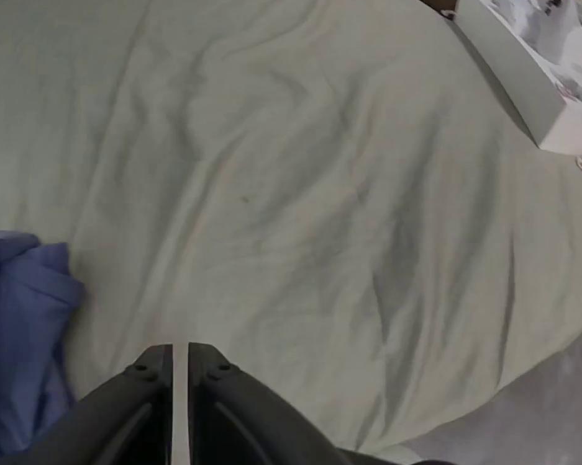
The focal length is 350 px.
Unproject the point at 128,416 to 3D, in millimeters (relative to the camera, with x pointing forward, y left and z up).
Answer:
(68, 34, -43)

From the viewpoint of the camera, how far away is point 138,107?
304 millimetres

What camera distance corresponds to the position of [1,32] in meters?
0.413

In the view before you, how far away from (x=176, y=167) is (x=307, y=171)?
105 mm

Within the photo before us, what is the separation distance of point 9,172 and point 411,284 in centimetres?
35.6

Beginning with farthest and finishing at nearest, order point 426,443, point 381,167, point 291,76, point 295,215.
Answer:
1. point 291,76
2. point 381,167
3. point 295,215
4. point 426,443

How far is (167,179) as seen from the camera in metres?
0.261

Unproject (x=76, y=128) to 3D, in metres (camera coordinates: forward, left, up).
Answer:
(0.285, 0.203, 0.102)

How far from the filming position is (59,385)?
0.537 ft

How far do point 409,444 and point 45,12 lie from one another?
776 mm

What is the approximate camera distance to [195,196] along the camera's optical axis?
0.836 ft

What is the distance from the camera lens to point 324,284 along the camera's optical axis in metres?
0.232

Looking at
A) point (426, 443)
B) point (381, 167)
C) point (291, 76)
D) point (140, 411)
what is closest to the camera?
point (140, 411)

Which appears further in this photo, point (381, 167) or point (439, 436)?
point (381, 167)

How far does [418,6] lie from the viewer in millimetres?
487

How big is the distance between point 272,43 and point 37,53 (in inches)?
13.26

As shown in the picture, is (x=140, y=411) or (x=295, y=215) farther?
(x=295, y=215)

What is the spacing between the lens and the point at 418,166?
29.4 cm

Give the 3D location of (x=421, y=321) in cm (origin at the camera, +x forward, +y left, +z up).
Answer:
(22.5, -8.8, -5.8)

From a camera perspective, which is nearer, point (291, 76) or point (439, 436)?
point (439, 436)

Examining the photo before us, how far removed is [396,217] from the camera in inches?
10.41

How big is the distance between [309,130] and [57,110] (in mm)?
263

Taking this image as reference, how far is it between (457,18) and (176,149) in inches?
19.24
